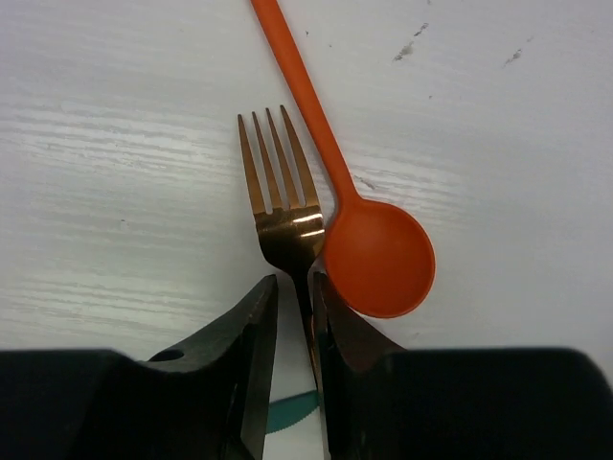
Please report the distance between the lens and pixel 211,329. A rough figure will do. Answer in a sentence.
The distance from the camera to pixel 211,329 comes out to 9 centimetres.

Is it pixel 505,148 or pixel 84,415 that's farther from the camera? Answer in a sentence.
Of pixel 505,148 and pixel 84,415, the more remote from the camera is pixel 505,148.

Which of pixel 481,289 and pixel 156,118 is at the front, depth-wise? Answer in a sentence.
Of pixel 481,289 and pixel 156,118, the camera is closer to pixel 156,118.

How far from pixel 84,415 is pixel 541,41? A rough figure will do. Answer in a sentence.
The real-world distance between pixel 541,41 and pixel 84,415 is approximately 18 centimetres.

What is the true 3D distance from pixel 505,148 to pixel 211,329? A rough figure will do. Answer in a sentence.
Taking depth into account, pixel 505,148 and pixel 211,329 are 13 centimetres apart.

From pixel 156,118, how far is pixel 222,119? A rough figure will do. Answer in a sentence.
The straight-line distance between pixel 156,118 and pixel 222,119 is 2 centimetres.

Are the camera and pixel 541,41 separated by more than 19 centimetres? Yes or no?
no

